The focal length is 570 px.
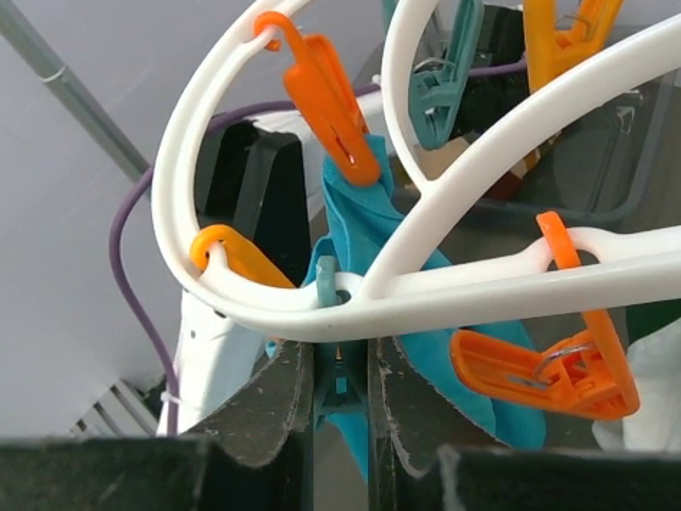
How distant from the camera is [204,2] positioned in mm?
671

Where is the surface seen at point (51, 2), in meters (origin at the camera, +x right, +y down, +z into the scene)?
(-0.289, -0.253, 0.565)

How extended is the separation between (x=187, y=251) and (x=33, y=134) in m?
0.556

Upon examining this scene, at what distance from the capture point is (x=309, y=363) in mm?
108

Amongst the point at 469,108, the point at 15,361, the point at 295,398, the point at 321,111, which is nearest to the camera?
the point at 295,398

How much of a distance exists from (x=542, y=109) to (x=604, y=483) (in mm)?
79

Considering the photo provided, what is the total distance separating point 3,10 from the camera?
37.5 centimetres

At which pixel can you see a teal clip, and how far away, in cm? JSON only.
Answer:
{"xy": [339, 371], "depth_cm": 10.5}

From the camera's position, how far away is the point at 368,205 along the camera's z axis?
208 millimetres

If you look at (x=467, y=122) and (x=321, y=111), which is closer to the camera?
(x=321, y=111)

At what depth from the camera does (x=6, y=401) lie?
0.690 m

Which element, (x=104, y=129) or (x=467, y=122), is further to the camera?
(x=467, y=122)

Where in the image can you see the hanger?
[477, 284]

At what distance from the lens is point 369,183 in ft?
0.695

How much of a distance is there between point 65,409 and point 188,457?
0.819 meters

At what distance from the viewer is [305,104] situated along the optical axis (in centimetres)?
19.2

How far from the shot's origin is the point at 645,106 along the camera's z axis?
0.711 m

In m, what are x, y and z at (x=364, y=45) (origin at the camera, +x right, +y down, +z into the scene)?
(0.037, -0.323, 0.860)

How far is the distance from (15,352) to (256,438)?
0.712 metres
